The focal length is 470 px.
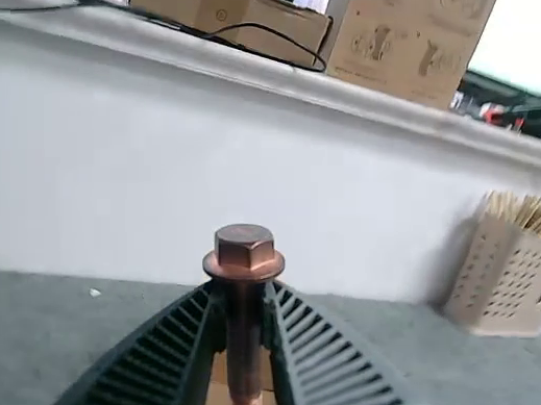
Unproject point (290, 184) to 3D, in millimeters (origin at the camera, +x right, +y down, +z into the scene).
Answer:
(23, -20, 538)

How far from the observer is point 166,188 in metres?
0.488

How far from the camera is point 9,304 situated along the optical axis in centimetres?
42.1

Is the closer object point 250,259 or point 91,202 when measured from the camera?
point 250,259

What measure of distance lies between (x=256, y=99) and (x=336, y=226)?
191 mm

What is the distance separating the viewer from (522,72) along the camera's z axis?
3.793 feet

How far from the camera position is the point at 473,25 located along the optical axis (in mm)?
582

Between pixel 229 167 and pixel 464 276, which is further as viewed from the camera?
pixel 464 276

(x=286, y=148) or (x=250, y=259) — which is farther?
(x=286, y=148)

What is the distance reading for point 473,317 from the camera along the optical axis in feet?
2.096

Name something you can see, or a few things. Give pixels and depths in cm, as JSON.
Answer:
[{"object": "copper bolt", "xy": [242, 330], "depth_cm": 12.3}]

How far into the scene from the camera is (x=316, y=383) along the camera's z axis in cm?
8.6

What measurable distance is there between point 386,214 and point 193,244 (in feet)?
0.815

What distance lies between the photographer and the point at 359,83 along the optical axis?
0.560 metres

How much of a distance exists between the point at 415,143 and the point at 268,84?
0.693 ft

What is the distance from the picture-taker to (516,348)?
63.9 centimetres

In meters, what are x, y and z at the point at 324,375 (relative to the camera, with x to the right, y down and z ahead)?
(0.010, 0.033, 0.088)

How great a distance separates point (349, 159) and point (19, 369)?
39.0 centimetres
